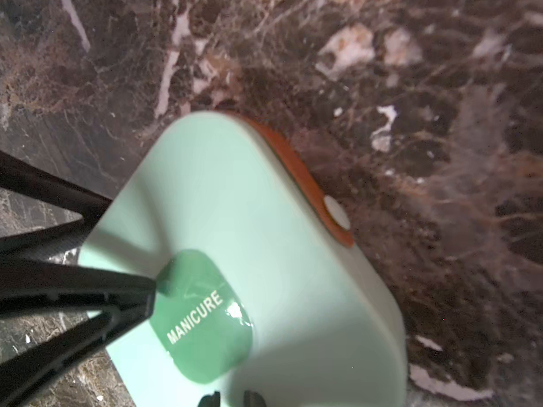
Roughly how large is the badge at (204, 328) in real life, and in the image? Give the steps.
Real size: about 4.0 cm
Endpoints: (164, 268), (231, 368)
Size in pixels = sqrt((231 - 164)^2 + (368 - 268)^2) = 120 px
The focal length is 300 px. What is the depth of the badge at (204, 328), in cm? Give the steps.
Distance from the camera = focal length * real size / size in pixels = 300 * 4.0 / 120 = 10.0 cm
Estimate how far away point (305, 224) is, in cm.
8.0
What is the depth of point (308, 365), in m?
0.09
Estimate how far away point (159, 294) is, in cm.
11.1
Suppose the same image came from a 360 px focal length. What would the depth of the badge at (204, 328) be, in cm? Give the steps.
Distance from the camera = focal length * real size / size in pixels = 360 * 4.0 / 120 = 12.0 cm
